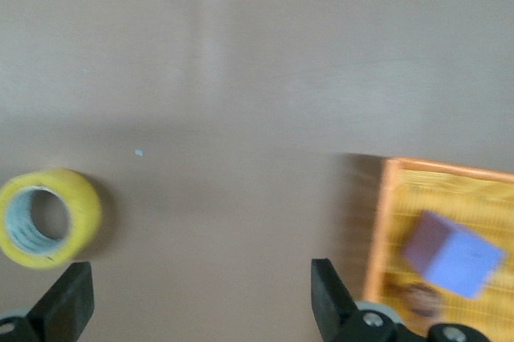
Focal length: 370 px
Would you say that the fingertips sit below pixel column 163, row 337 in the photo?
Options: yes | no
no
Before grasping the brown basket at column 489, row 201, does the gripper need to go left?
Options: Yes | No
No
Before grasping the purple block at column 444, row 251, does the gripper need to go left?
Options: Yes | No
No
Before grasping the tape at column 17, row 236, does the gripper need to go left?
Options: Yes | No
Yes
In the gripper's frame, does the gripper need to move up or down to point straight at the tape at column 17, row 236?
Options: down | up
down
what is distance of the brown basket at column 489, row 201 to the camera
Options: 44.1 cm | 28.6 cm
44.1 cm
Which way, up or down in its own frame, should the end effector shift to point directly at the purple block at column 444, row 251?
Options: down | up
down
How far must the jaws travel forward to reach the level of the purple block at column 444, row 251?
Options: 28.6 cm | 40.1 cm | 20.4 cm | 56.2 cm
20.4 cm
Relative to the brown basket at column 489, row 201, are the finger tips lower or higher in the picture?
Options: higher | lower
lower
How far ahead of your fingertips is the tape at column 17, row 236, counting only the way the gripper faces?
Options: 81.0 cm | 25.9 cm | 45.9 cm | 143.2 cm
25.9 cm
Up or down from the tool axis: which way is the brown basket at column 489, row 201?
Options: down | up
down
